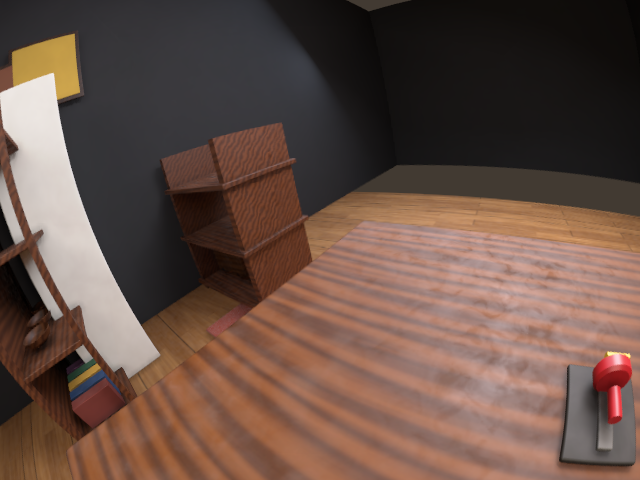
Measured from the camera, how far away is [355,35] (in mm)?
3635

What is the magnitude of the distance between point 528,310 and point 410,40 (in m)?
5.286

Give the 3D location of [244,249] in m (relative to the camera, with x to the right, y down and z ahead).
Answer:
(-0.416, 0.052, 1.462)

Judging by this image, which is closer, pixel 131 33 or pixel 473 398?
pixel 473 398

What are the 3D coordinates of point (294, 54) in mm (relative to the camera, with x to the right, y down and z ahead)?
(-303, -2201, 2707)

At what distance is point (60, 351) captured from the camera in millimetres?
682

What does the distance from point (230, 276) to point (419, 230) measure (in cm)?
179.5

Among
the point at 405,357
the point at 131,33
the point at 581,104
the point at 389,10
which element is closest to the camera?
the point at 405,357

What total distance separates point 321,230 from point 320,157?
1057 mm

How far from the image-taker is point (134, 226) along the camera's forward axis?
170.4 centimetres

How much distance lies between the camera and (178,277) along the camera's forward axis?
2043 mm

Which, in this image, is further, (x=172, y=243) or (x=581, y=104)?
(x=581, y=104)

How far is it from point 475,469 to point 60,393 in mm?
1763

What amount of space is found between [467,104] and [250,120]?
3.713 meters

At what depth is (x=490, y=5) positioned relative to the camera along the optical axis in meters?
2.645

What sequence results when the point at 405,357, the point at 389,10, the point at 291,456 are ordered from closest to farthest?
the point at 291,456
the point at 405,357
the point at 389,10

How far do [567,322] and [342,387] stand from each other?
313 millimetres

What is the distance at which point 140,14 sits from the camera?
51.49 inches

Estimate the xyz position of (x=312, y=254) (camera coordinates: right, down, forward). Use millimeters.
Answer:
(-65, 126, 2369)

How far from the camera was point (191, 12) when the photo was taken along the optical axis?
164.4 cm

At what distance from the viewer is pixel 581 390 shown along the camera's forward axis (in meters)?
0.156

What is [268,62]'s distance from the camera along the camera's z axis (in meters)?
2.446
